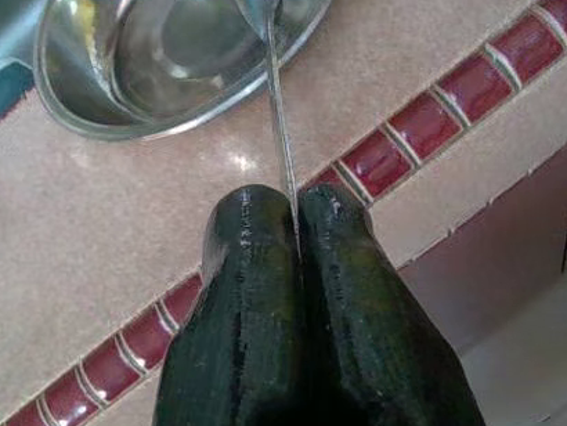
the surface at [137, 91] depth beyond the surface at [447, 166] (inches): 1.9
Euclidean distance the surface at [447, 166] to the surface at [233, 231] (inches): 5.0
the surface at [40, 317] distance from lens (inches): 8.4
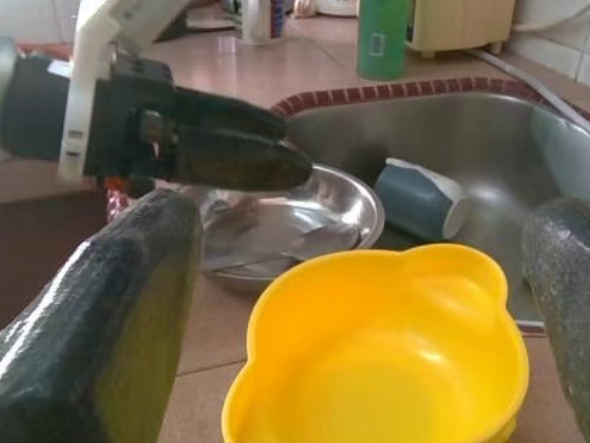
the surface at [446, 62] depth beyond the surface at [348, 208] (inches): 14.0
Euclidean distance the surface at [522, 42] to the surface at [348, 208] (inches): 21.1
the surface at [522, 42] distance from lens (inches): 30.4
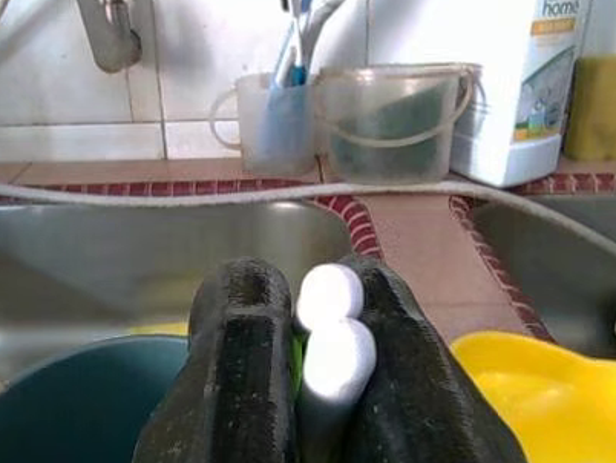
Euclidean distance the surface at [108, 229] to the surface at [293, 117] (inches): 7.4
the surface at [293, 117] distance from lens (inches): 20.5
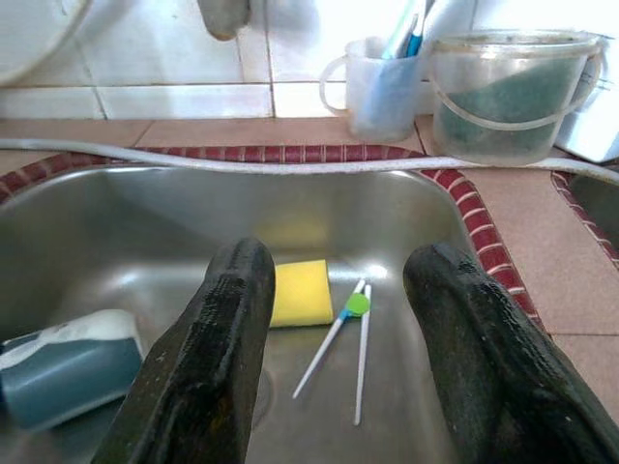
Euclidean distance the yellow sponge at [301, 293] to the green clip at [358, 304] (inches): 2.4
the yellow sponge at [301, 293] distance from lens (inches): 15.9
